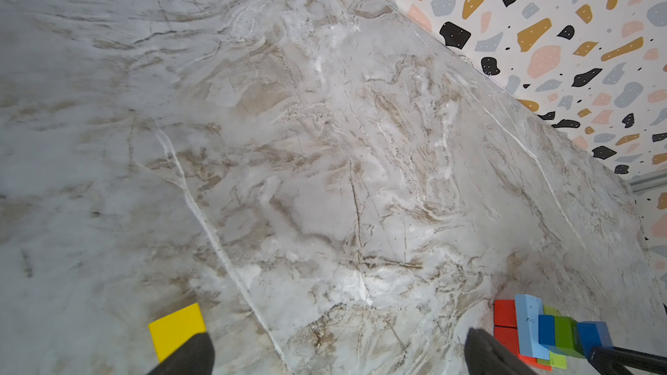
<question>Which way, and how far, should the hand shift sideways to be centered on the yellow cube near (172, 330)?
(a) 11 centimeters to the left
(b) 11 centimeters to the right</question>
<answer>a</answer>
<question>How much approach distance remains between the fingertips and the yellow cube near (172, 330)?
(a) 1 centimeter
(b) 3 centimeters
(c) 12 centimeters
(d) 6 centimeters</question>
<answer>d</answer>
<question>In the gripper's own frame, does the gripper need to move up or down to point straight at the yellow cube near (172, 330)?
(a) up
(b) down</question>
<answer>b</answer>
